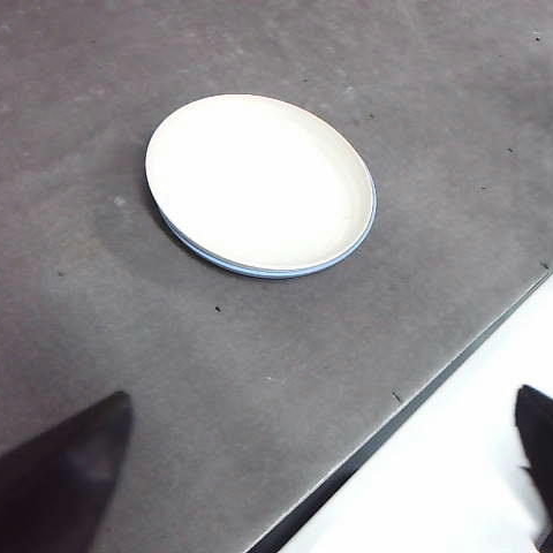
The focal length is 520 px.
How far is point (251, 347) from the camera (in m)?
0.409
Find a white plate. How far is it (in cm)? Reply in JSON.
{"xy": [259, 184], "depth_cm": 48.8}
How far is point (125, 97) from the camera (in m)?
0.528
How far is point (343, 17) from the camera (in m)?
0.678
